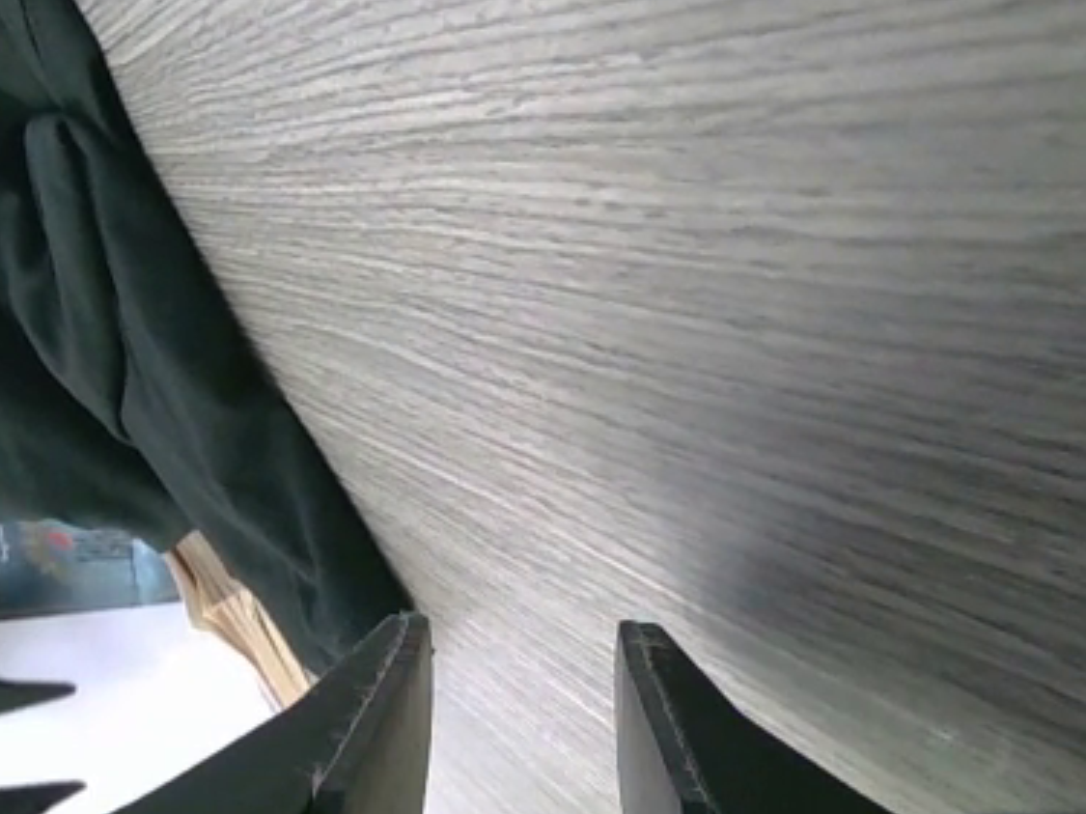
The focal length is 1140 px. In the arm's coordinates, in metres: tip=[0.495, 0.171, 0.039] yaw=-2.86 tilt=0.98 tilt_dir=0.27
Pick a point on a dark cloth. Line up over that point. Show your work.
Dark cloth: pixel (36, 349)
Where the gripper would land: (642, 559)
Offset right in the image ~ -0.234 m
Offset up in the image ~ -0.114 m (measured in the arm's xy plane; from this camera angle, the point appears above the landing spot)
Image right, in the arm's axes = (cos(yaw), sin(yaw)) = (cos(-2.86), sin(-2.86)) = (-0.961, -0.278)
Image up, in the arm's axes = (-sin(yaw), cos(yaw)) = (0.278, -0.961)
Move = offset right * image right + offset up * image up = -0.234 * (-0.961, -0.278) + (-0.114) * (0.278, -0.961) = (0.193, 0.175) m
Goal = tip + move = (0.495, 0.171) + (0.193, 0.175) = (0.688, 0.346) m
Distance to move = sqrt(0.193**2 + 0.175**2) = 0.261 m
Lined up before moving (within 0.02 m)? 0.261 >= 0.02, so no
